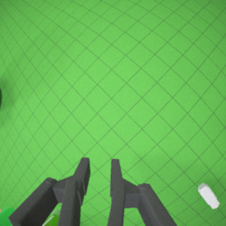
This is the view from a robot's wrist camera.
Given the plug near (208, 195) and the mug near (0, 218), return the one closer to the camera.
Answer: the plug
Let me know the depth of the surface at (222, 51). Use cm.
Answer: ~13.4 centimeters
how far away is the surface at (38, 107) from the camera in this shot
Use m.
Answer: ~0.190 meters
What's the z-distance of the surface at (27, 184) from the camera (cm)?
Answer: ~19.6 centimeters
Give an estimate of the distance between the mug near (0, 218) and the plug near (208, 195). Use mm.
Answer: ~375 millimeters
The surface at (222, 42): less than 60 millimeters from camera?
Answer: nope
